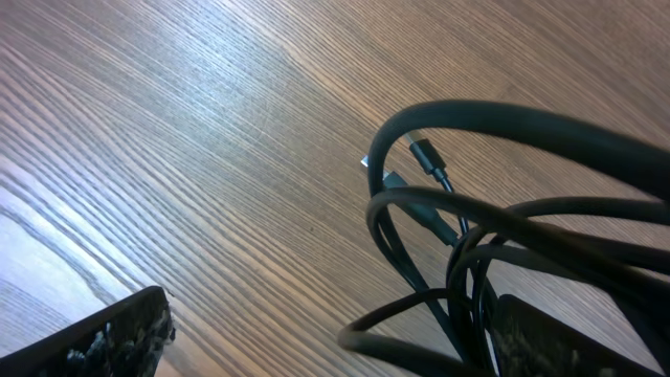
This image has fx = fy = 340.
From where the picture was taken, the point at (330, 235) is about 278 mm away.
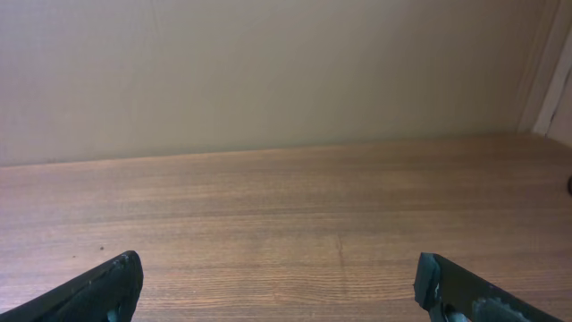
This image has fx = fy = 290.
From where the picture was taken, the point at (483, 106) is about 612 mm away.
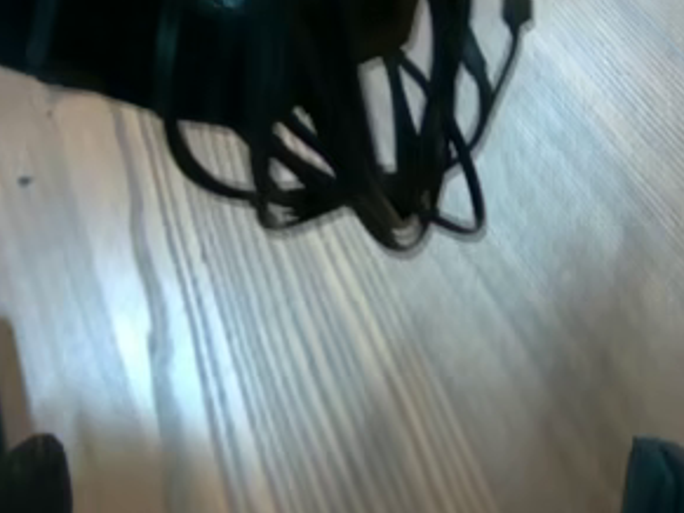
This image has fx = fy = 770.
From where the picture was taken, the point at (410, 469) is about 338 mm away.
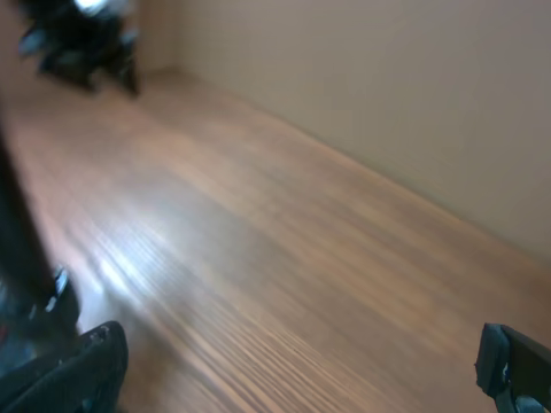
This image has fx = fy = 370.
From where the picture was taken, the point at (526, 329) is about 623 mm away.
